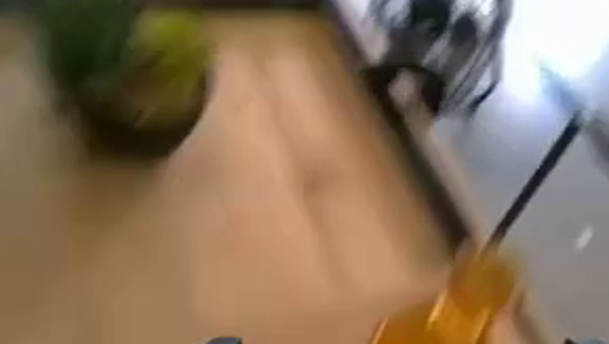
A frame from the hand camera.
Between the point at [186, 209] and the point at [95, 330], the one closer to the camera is the point at [95, 330].
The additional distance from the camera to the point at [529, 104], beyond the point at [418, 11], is 1.5 ft.
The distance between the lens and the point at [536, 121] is 6.9 ft.
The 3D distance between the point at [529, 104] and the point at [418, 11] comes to 2.1 ft.
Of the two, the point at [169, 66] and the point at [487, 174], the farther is the point at [487, 174].
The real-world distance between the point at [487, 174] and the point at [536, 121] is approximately 1.1 ft.
